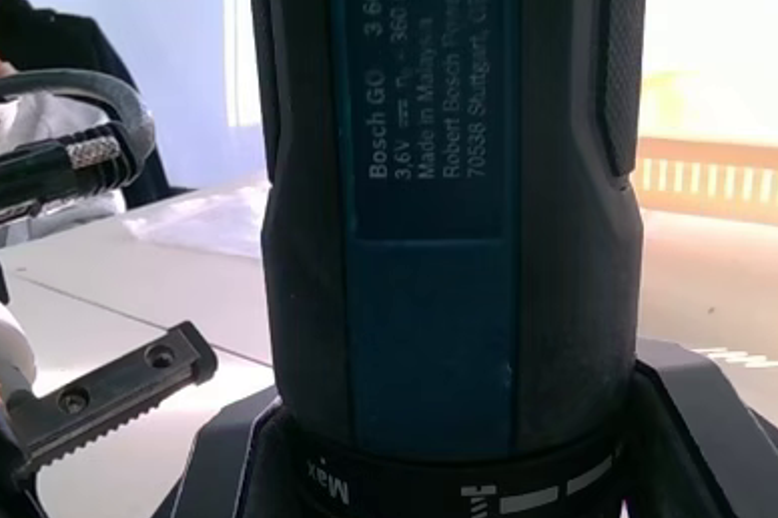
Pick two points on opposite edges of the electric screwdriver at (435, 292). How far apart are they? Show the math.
Real size ≈ 3.4 cm
Endpoints: (267, 292), (636, 292)
Size in the image = 636 − 267 = 369 px
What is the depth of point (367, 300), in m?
0.068
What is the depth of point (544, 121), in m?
0.062
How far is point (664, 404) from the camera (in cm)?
7.5
